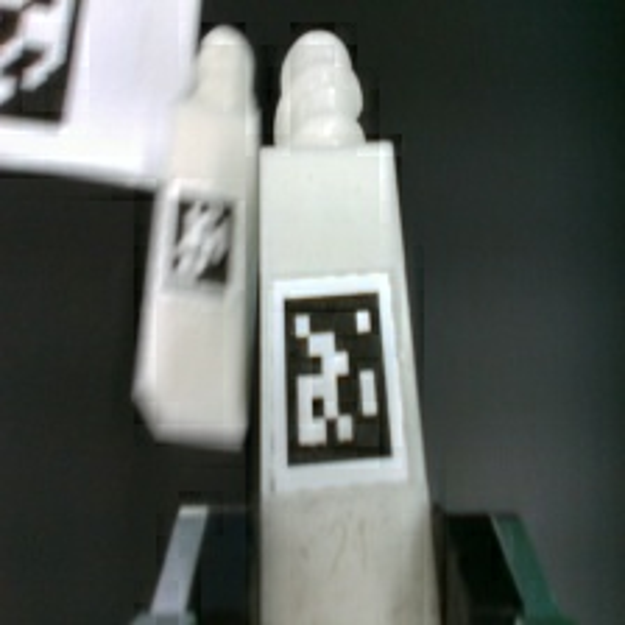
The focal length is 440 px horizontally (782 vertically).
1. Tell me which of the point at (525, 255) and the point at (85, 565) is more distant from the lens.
The point at (525, 255)
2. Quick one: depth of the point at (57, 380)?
16.2 cm
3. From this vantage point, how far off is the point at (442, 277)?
18.9 cm
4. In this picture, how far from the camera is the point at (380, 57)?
21.2 cm
